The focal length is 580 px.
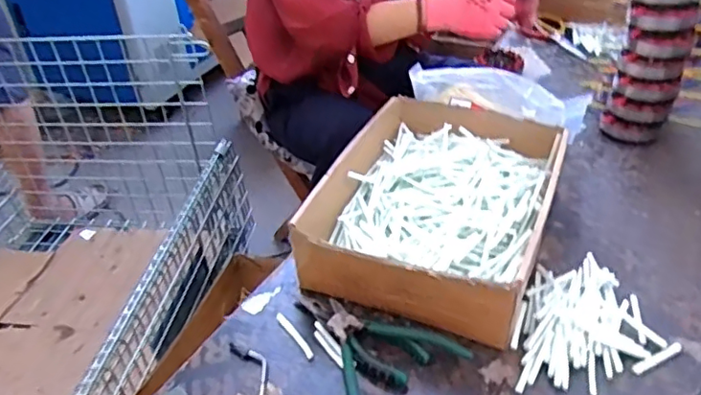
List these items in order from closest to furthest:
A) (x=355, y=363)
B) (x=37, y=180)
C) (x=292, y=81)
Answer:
(x=355, y=363) → (x=292, y=81) → (x=37, y=180)

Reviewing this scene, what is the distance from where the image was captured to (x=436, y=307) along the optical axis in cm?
56.9

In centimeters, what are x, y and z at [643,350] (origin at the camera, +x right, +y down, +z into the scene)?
(28.1, 14.7, 55.8)

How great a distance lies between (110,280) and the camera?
138.0 centimetres

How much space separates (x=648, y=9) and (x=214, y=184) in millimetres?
863

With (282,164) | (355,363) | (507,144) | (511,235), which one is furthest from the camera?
(282,164)

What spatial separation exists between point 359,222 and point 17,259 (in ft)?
3.605

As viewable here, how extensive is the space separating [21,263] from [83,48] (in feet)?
1.839

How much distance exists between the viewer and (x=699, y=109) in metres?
0.896

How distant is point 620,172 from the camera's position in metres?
0.805

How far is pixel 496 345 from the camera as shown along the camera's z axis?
22.48 inches

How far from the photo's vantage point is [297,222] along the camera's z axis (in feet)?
1.990

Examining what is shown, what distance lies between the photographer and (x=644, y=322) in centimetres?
59.1

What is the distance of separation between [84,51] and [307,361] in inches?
37.30

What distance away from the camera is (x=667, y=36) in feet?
2.553

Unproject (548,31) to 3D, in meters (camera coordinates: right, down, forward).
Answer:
(0.396, -0.332, 1.163)

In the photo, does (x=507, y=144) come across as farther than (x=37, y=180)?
No

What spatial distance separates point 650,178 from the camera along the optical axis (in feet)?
2.591

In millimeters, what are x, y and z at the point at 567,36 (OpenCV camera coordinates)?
(430, -318, 1152)

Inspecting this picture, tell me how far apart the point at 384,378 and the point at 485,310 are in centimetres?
11.3

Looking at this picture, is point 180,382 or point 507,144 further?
point 507,144

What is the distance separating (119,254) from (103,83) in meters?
0.424

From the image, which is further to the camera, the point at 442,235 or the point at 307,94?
the point at 307,94
